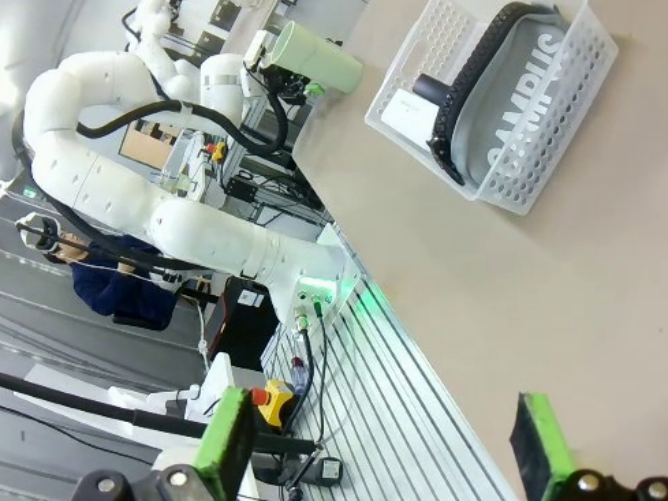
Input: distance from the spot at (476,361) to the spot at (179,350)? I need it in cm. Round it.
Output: 343
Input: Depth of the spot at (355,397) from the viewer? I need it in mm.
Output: 840
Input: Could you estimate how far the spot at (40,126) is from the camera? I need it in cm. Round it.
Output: 75
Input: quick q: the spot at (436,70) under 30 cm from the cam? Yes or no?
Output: no
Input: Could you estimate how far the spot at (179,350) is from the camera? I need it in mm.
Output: 3564
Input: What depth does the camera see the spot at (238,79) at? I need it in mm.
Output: 1043
